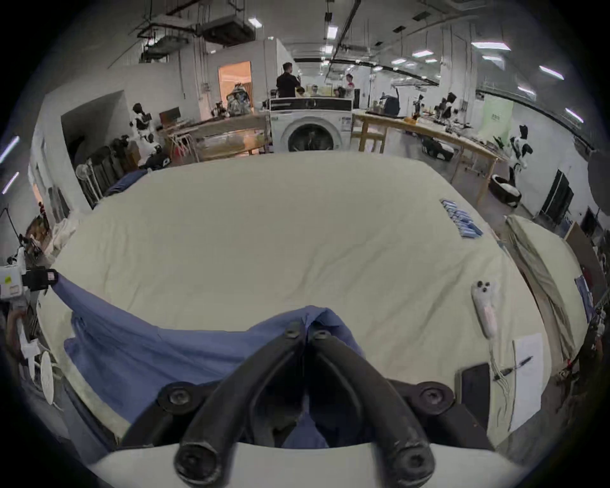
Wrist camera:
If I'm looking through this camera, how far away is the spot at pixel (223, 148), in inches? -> 59.6 in
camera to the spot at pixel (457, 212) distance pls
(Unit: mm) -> 454 mm
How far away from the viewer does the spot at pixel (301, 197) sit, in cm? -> 50.5 cm
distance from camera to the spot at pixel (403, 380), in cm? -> 18.4 cm
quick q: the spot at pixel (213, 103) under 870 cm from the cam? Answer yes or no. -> yes
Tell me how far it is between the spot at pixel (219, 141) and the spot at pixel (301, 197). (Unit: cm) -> 178.7 cm
